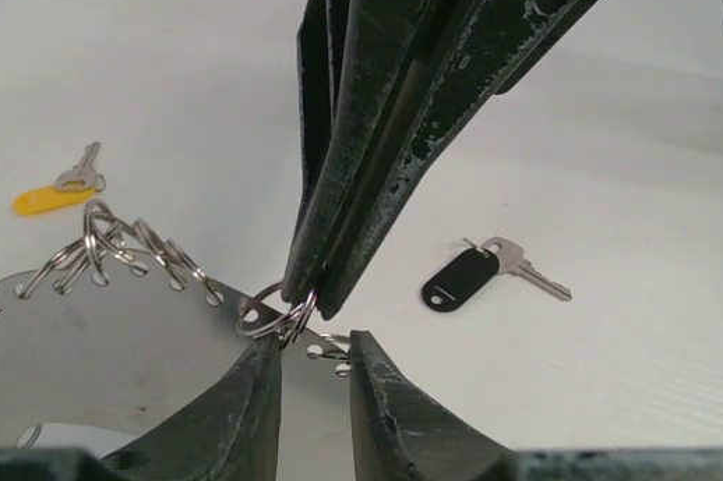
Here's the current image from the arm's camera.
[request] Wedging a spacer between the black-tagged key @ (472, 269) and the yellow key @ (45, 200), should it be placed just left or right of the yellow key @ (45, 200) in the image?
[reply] right
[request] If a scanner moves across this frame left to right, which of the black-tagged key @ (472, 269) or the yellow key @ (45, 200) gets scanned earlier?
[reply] the yellow key
